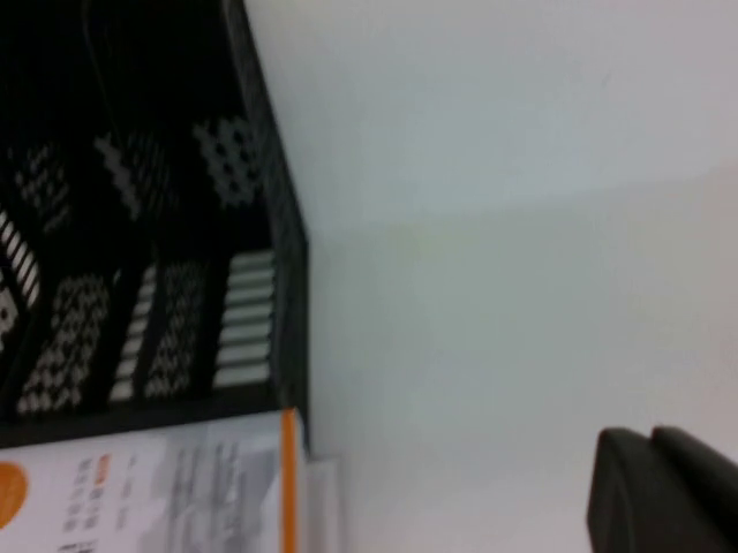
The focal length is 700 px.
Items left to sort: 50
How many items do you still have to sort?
I still have 50 items to sort.
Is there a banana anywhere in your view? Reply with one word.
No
From where the camera sits, does the point at (140, 173) lie nearer than the point at (174, 485)? Yes or no?
No.
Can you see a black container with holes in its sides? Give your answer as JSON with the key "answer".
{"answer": "yes"}
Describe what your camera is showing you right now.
A black plastic basket or crate with patterned openings is at the left, and below it is a white item with orange markings and an orange edge. Most of the rest of the view is a plain, pale surface. A dark shape, probably part of the gripper, pokes in at the bottom right corner.
